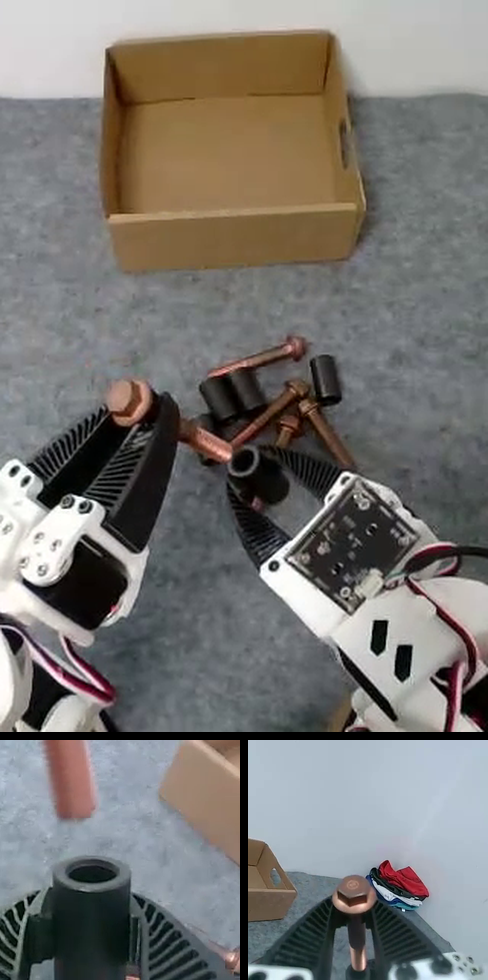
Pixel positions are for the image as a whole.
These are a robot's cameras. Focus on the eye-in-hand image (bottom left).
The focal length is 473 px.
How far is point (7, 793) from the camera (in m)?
0.36
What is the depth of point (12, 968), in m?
0.10
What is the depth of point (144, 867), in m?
0.35
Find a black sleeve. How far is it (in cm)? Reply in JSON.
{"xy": [89, 928], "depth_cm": 11.6}
